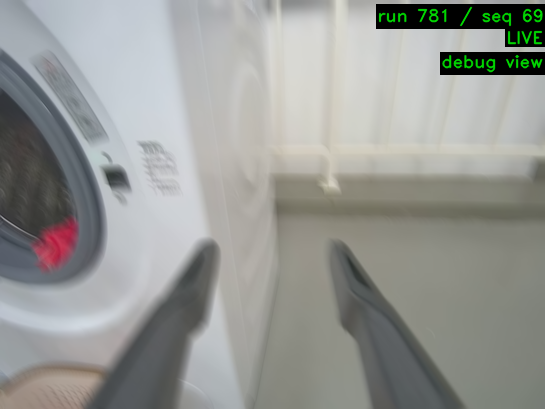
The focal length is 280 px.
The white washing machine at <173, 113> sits 23.7 cm from the camera.
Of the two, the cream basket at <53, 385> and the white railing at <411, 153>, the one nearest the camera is the cream basket.
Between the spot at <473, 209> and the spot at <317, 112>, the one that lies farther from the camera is the spot at <317, 112>.
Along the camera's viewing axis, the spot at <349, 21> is 110.3 cm out.
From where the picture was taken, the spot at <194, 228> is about 28.6 cm away.
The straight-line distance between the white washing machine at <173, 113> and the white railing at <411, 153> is 114.1 cm.
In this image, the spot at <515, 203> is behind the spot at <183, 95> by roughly 81.9 cm.
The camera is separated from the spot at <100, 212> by 31.8 cm.
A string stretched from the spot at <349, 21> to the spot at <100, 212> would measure 115.7 cm.
